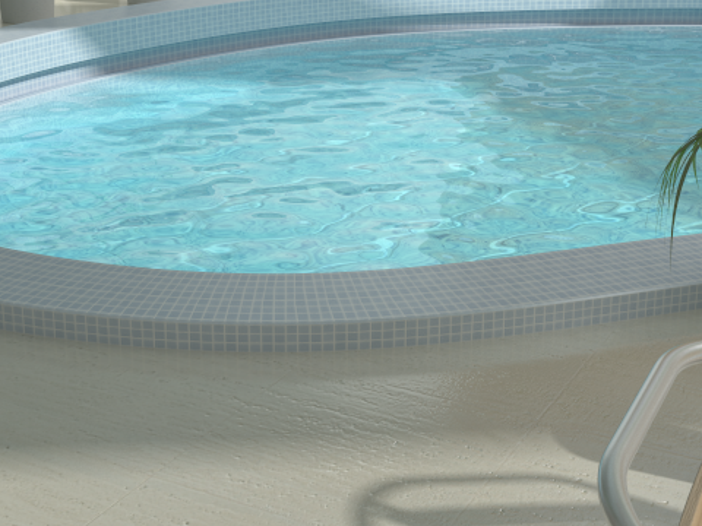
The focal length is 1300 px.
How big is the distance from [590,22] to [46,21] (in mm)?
3939

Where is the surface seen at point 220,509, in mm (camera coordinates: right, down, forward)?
(-260, 486, 2600)

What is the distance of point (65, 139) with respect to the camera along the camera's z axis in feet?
20.4

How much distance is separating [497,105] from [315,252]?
8.13 ft

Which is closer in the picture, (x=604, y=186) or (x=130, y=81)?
(x=604, y=186)

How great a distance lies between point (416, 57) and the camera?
8.14 meters

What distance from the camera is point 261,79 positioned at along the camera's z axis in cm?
752

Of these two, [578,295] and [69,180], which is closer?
[578,295]

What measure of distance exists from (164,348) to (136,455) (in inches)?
21.7

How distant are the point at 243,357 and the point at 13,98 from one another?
4218 mm

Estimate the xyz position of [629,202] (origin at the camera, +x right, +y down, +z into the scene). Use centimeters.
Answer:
(114, -25, 534)

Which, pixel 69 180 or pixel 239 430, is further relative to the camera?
pixel 69 180

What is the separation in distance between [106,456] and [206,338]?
22.5 inches

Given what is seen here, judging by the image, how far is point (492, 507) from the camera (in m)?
2.62

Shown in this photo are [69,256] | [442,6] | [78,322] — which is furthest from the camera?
[442,6]

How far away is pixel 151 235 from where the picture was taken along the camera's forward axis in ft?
16.1

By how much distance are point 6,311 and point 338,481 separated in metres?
1.16

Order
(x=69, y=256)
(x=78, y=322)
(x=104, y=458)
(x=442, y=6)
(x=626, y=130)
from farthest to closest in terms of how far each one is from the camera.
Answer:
1. (x=442, y=6)
2. (x=626, y=130)
3. (x=69, y=256)
4. (x=78, y=322)
5. (x=104, y=458)

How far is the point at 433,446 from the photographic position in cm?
285

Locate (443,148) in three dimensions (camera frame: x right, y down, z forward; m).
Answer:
(0.44, -0.54, 6.11)

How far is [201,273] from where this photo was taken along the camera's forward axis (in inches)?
141

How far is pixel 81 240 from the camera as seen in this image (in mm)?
4859

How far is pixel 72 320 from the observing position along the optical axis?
334 cm
